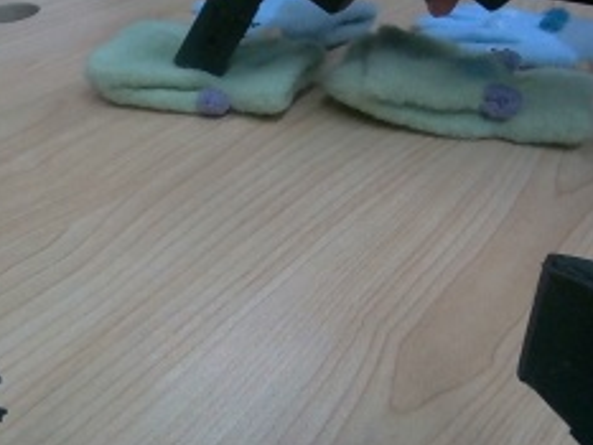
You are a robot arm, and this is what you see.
Q1. Roughly how far is the bare table located at (171,291) from the spot at (408,270) in the actual scene? Answer in meters. Number only.
A1. 0.079

Q2. Let me know the depth of the bare table located at (171,291). Answer in meters. Number only.
A2. 0.175

Q3. How much distance separates the camera from the spot at (120,319)? Answer in meters. Number only.
A3. 0.163

Q4. The spot at (92,235) is how far from the camera? Answer in meters. Number only.
A4. 0.194

Q5. Depth order question: does the spot at (408,270) come after the spot at (26,115) going away from the camera? Answer yes or no.
A5. no

Q6. depth check: the spot at (6,377) beyond the spot at (512,265)? Answer yes or no.
A6. no

Q7. Length of the straight line joining the spot at (512,265) and the spot at (6,377)? Answer in meters. Number only.
A7. 0.164

